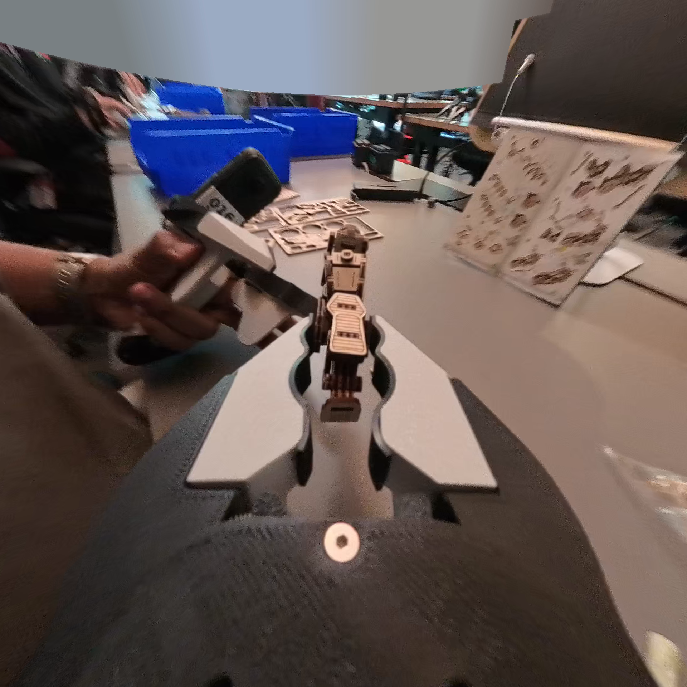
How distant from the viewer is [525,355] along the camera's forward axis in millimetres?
285

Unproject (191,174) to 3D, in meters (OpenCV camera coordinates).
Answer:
(-0.293, -0.327, 0.557)

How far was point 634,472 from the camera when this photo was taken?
202mm

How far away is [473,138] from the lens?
45.0cm

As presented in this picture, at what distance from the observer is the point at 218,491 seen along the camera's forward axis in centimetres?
6.2

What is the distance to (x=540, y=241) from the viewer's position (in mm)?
359

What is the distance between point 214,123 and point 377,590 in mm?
915

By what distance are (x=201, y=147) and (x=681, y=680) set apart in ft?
2.544

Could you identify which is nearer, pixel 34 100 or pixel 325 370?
pixel 325 370

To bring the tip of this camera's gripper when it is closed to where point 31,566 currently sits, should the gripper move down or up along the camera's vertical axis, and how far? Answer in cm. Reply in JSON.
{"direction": "down", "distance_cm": 11.6}

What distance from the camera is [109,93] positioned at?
1.082 m

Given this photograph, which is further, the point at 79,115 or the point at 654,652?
the point at 79,115

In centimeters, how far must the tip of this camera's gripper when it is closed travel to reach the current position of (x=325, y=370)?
3.5

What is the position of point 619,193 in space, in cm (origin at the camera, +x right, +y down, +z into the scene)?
(29.2, -15.9, 30.5)

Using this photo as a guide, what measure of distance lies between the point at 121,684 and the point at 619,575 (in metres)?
0.233

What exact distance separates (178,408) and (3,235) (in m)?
1.272

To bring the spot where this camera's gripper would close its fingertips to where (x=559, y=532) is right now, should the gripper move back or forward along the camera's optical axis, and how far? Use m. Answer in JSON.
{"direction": "back", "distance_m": 0.098}

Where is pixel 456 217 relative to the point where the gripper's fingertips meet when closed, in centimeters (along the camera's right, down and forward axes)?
(22.0, -22.9, 40.6)

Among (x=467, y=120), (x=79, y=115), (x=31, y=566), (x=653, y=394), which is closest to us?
(x=31, y=566)

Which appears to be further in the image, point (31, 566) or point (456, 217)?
point (456, 217)

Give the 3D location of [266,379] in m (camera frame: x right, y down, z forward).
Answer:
(-0.025, 0.011, 0.092)

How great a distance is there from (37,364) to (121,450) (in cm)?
7.8

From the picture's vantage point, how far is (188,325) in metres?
0.220

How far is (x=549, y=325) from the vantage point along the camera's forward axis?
1.059 feet

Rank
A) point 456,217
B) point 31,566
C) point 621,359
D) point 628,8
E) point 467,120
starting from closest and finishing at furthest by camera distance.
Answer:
1. point 31,566
2. point 621,359
3. point 628,8
4. point 456,217
5. point 467,120

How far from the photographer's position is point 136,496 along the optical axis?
0.060m

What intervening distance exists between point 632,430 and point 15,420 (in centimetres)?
41.3
